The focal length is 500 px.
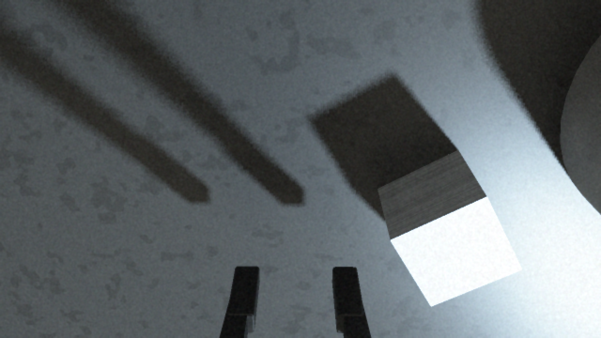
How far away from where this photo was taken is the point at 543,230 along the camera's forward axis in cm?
19.1

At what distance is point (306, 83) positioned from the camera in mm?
164

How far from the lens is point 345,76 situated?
16.3 cm

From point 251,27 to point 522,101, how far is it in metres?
0.09

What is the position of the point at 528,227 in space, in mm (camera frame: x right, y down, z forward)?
(87, 22, 190)

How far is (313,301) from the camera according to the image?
0.21 meters

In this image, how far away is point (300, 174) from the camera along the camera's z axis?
7.10 inches

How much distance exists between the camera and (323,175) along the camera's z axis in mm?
180

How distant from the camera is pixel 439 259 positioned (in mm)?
158

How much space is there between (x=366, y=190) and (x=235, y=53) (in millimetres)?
68

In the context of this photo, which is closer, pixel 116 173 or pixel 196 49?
pixel 196 49

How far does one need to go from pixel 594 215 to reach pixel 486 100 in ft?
0.22

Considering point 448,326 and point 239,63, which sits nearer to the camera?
point 239,63

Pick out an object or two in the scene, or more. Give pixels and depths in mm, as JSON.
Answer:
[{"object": "cube", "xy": [446, 229], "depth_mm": 153}]

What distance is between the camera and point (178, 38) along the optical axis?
6.21 inches

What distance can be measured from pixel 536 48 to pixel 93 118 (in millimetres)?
147

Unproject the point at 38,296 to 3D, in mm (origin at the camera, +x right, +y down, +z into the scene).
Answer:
(-109, 53, 209)

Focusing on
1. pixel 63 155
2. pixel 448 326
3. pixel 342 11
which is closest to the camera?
pixel 342 11
